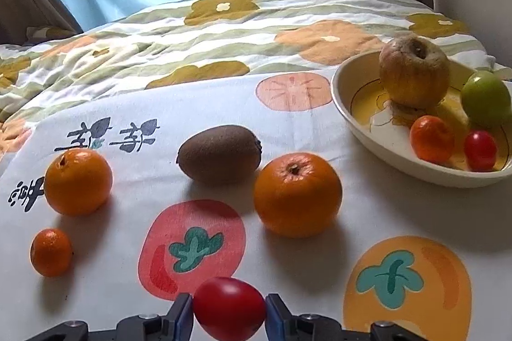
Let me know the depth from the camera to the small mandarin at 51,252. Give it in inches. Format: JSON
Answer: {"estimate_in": 9.0}
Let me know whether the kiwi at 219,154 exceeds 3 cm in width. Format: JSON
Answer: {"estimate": true}
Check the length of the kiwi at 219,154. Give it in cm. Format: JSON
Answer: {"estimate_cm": 6.7}
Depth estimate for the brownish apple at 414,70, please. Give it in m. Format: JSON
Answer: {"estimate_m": 0.239}
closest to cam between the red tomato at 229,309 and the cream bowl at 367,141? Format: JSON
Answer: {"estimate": "red tomato"}
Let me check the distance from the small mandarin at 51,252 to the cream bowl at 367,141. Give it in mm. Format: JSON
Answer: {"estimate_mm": 252}
